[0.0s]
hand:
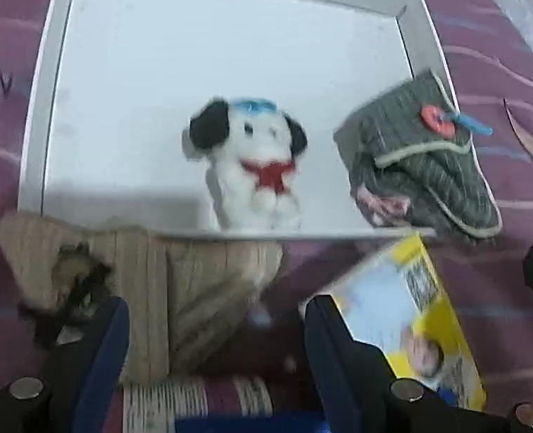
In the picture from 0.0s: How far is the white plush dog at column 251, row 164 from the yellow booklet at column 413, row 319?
approx. 4.3 inches
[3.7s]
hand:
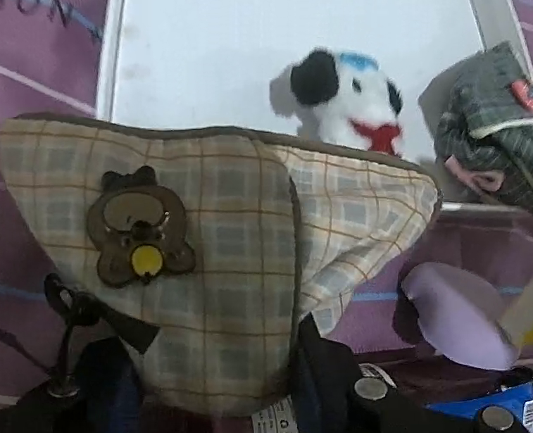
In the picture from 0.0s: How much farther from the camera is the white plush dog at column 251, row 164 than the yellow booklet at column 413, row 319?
approx. 1.7 inches
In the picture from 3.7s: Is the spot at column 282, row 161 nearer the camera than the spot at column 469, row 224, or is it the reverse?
the spot at column 282, row 161
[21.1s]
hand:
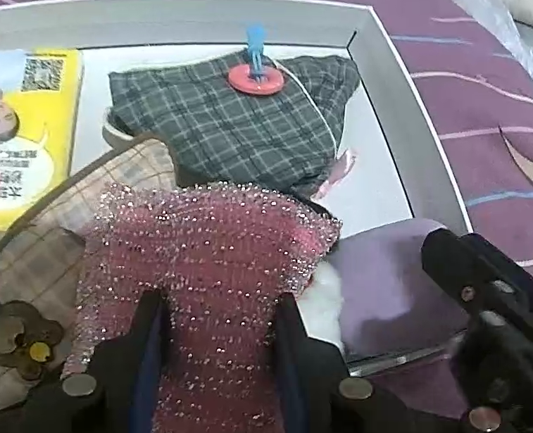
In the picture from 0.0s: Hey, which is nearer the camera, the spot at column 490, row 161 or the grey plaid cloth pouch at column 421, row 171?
the grey plaid cloth pouch at column 421, row 171
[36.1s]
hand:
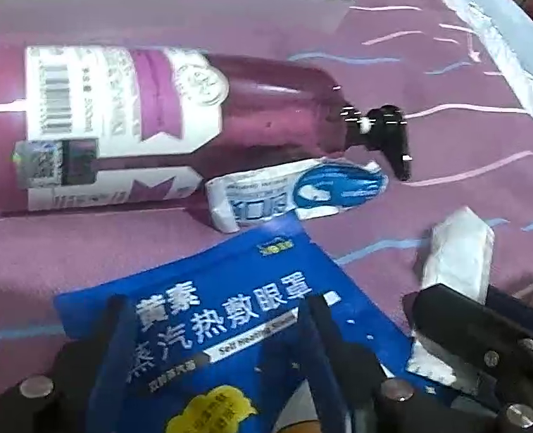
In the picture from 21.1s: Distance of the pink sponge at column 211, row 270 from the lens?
approx. 4.3 inches
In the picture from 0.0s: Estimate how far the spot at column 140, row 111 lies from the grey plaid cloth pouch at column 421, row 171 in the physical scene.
approx. 6.5 inches
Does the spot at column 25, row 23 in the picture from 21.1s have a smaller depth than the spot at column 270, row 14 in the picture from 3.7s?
yes
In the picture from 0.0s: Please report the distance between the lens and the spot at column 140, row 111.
approx. 9.6 inches
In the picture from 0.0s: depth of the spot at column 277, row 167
approx. 8.6 inches
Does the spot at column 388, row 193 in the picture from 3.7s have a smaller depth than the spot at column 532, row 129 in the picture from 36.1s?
yes
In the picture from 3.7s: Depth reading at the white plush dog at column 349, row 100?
approx. 7.5 inches
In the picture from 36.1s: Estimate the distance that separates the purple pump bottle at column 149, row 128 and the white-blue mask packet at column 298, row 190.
approx. 2.5 inches
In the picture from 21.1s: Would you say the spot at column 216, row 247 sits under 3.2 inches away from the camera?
no
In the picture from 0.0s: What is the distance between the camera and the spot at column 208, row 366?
approx. 8.0 inches
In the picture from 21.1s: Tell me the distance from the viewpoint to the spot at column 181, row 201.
approx. 4.5 inches
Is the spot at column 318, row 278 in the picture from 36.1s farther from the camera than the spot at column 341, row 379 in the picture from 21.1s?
yes
